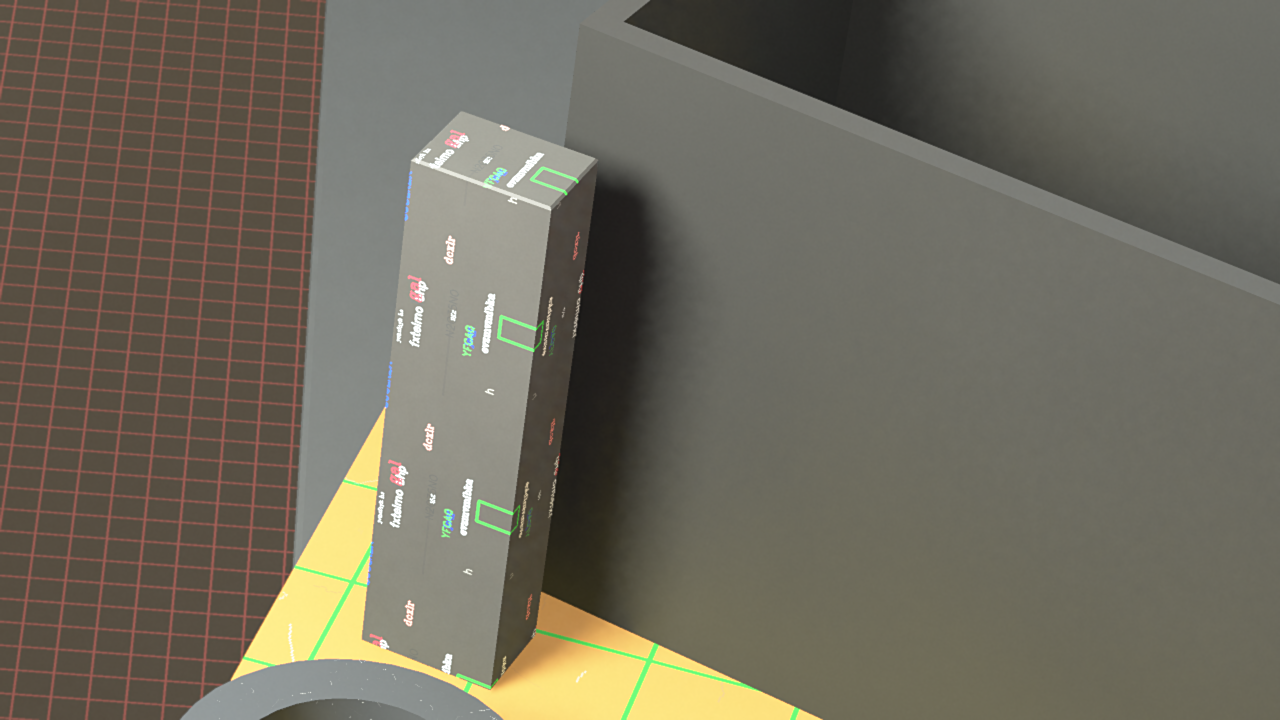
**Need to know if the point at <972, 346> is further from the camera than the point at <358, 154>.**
no

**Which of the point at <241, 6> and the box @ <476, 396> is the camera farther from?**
It would be the point at <241, 6>.

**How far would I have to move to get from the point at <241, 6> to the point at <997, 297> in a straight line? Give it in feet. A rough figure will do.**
About 7 ft.

